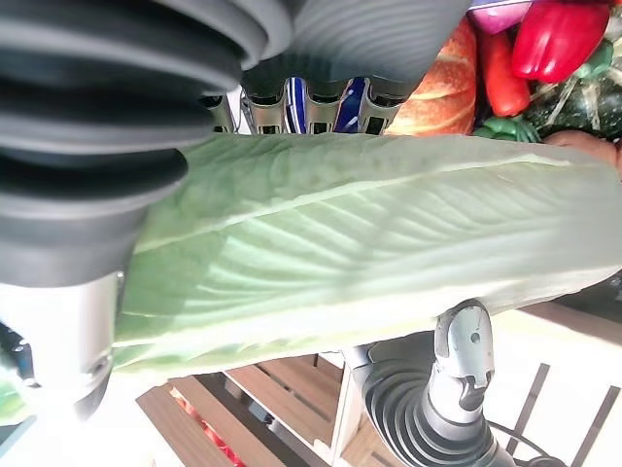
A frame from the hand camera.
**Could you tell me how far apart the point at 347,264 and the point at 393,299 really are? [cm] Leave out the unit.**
2.2

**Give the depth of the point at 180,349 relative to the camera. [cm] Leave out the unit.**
10.3

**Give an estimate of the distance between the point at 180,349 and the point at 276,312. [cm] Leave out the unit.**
3.5

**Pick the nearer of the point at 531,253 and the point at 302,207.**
point at 302,207

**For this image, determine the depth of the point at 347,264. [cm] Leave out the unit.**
9.6

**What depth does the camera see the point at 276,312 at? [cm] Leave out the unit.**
10.1

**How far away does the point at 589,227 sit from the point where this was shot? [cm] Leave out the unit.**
11.8

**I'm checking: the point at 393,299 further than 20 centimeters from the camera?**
nope

